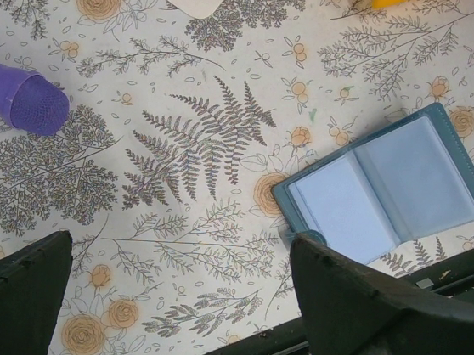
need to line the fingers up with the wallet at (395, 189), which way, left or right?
right
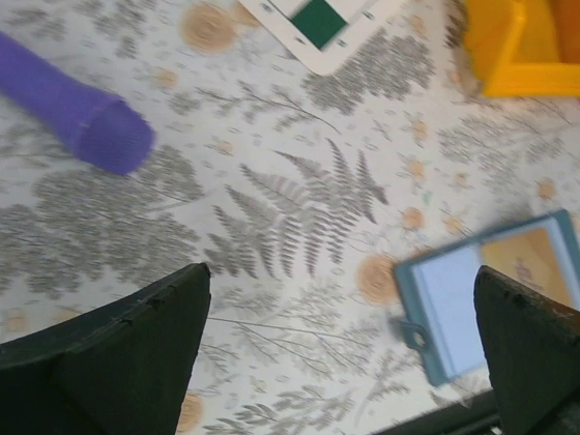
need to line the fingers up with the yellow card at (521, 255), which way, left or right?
right
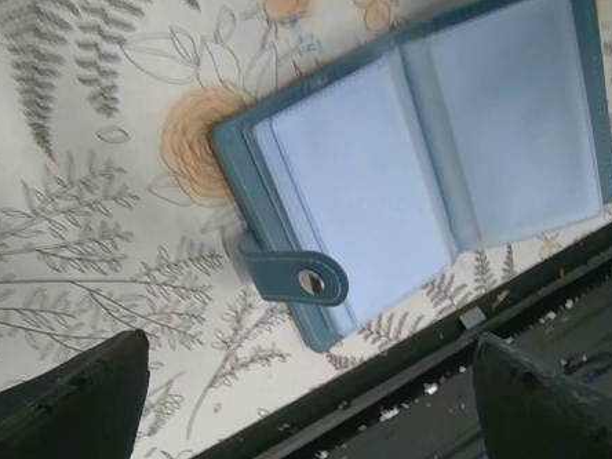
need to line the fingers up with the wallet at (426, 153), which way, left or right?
right
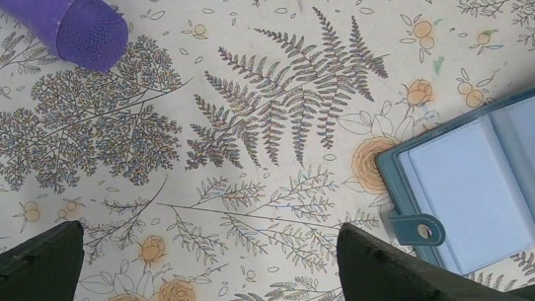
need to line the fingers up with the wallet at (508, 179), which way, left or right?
right
